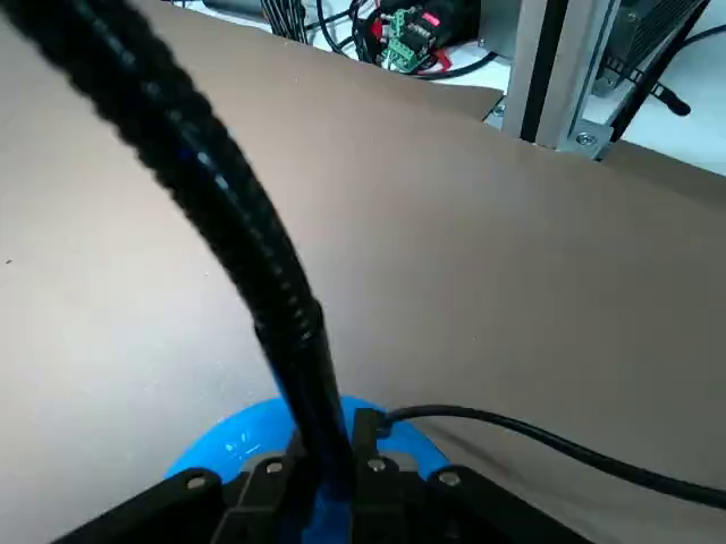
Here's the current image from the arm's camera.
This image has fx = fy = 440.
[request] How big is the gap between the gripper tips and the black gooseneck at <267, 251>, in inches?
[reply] 4.5
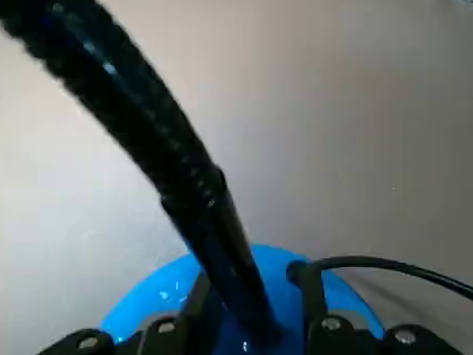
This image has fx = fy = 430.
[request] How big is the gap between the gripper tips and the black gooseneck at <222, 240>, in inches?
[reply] 3.3
